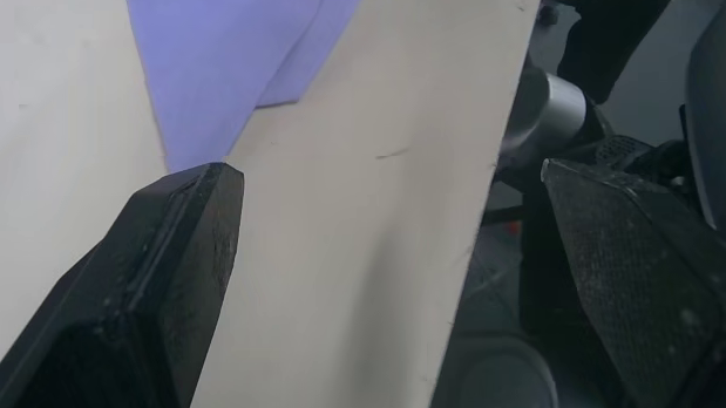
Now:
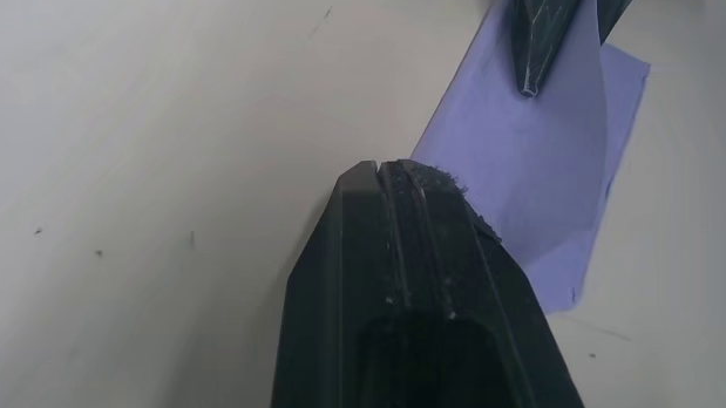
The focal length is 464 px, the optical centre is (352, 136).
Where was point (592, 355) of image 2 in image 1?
[297, 144]
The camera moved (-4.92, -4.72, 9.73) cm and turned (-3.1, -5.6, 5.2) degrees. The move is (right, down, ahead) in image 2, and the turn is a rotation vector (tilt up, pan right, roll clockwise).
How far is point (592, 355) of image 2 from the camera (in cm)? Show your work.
Match in image 1: (297, 144)
Lens distortion: small
With the camera's turn undone = (297, 144) rotated by (3.1, 5.6, -5.2) degrees = (342, 122)
Disparity in x = 342 − 592 = -250 px
Pixels from centre = 342 − 352 = -10 px
Depth = (focal length × move right − pixels from centre × move ahead) / disparity = (464 × (-4.92) − (-10) × 9.73) / (-250) = (-2282.88 − (-97.3)) / (-250) = -2185.58 / (-250) = 8.7 cm
